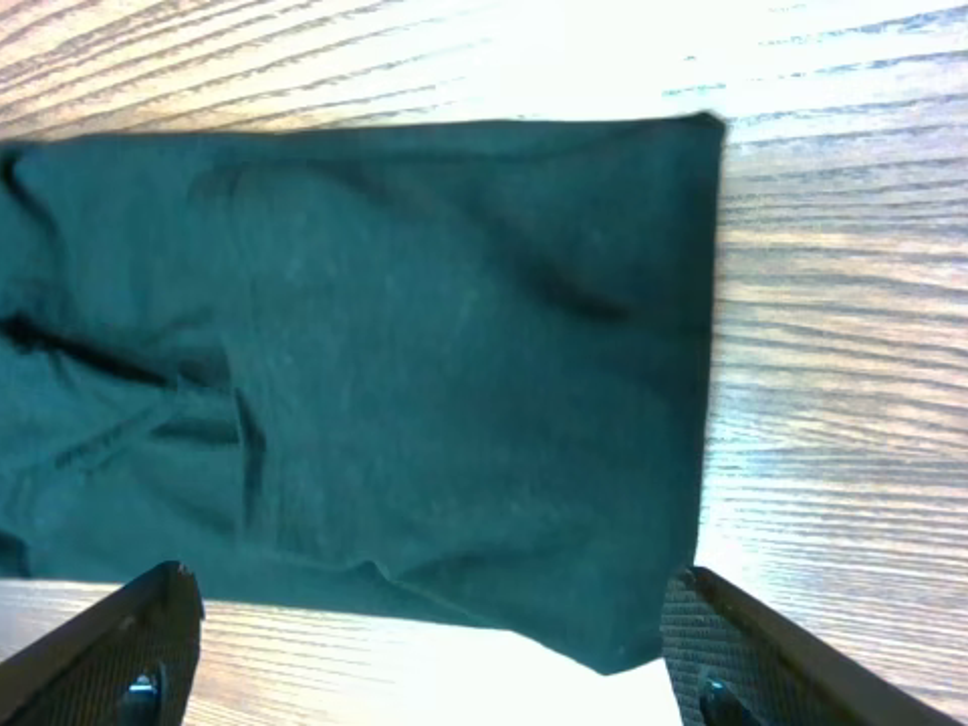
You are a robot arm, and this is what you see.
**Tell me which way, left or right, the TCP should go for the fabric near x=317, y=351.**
Looks like left.

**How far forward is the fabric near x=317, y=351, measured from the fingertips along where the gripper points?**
Roughly 16.1 centimetres ahead of the tips.

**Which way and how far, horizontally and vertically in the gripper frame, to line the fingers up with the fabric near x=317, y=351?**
Move the gripper 4.5 centimetres to the left and 3.2 centimetres down.

